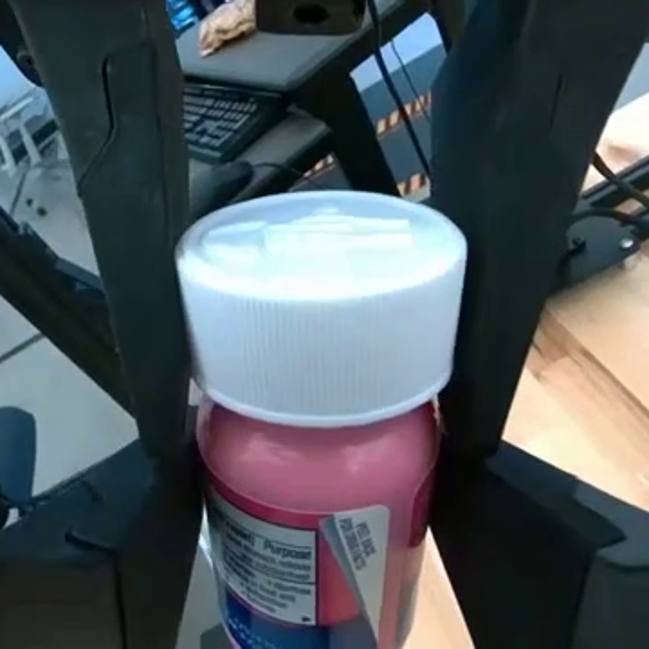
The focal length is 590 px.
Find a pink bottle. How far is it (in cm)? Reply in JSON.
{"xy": [321, 271], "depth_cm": 7.0}
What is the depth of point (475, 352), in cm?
7.8
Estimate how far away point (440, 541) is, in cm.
9.6
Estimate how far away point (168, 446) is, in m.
0.083
